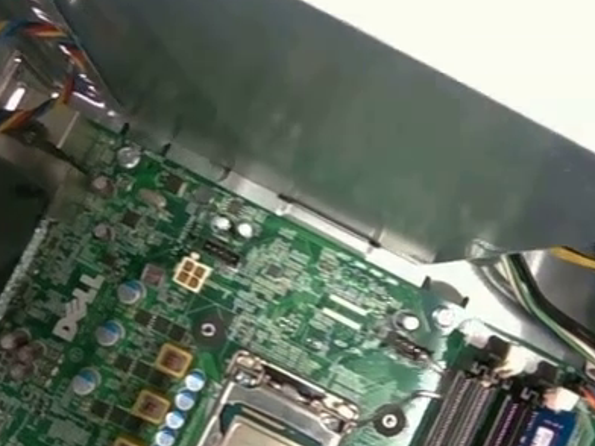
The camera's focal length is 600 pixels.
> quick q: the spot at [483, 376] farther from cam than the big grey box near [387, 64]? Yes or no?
Yes
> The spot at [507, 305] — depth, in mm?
241 millimeters
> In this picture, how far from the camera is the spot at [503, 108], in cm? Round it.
9 centimeters
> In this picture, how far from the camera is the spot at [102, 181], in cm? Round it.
21 centimeters
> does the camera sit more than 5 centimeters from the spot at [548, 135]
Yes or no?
Yes
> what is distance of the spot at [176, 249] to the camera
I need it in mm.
221 millimeters
